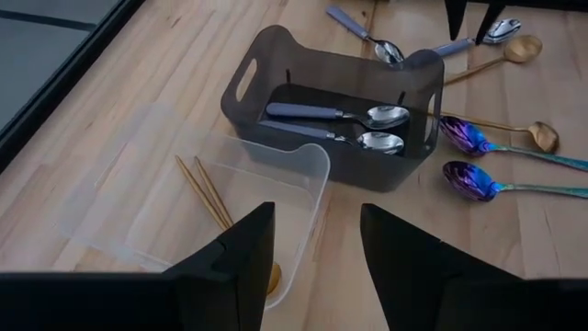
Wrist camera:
Working left-to-right across the frame, which of the slim bluish-silver handle @ (278, 109) and the teal handle @ (568, 191) gets handled last, the slim bluish-silver handle @ (278, 109) or the teal handle @ (568, 191)?

The teal handle.

Mirror this picture across its horizontal midline: is the gold spoon @ (524, 49) now right or left of centre?

Right.

Stitching this image onto the left end of a panorama, would the silver spoon @ (384, 118) sit nearer the stitch line than the far edge?

Yes.

Suppose the silver spoon @ (384, 118) is pushed on its left side, camera view. Does it slide toward the slim bluish-silver handle @ (278, 109)?

No.

For the teal handle @ (568, 191) to come late in a sideways sweep across the picture, which side should the sweep start on, right or left?

Left.

